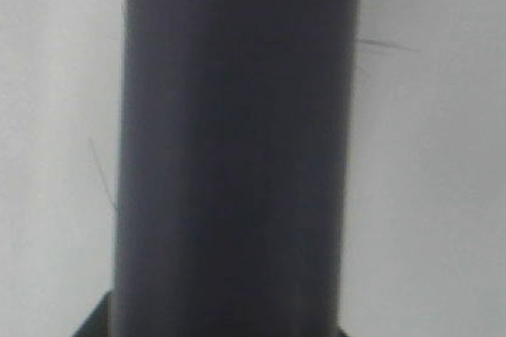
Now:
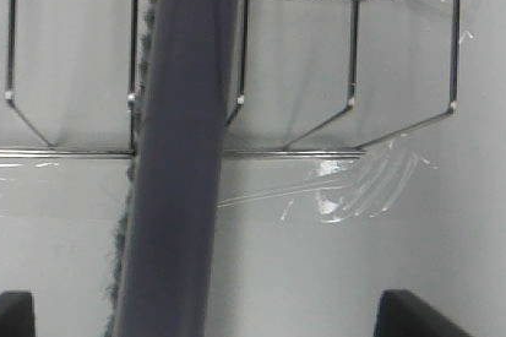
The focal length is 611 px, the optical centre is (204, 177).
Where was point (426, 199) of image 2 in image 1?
out of view
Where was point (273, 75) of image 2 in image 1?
out of view
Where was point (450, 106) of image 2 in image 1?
out of view
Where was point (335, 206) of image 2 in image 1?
out of view
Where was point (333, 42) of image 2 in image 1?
out of view
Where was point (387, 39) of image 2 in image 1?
out of view
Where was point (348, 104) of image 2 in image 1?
out of view
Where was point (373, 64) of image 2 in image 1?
out of view
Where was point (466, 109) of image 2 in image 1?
out of view
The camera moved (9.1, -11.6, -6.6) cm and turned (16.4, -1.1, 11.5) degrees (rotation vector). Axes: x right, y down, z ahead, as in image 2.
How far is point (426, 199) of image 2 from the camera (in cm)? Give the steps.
Match in image 1: out of view, so can't triangulate
Depth ~ 32.1 cm
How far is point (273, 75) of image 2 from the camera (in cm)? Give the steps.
Match in image 1: out of view, so can't triangulate
Depth ~ 31.4 cm
